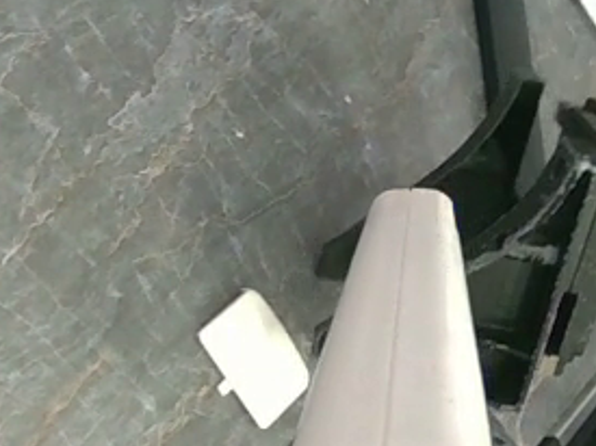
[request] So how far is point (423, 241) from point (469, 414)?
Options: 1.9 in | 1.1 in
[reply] 1.9 in
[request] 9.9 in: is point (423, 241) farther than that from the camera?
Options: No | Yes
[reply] No
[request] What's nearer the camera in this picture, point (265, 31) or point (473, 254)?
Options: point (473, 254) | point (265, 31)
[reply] point (473, 254)
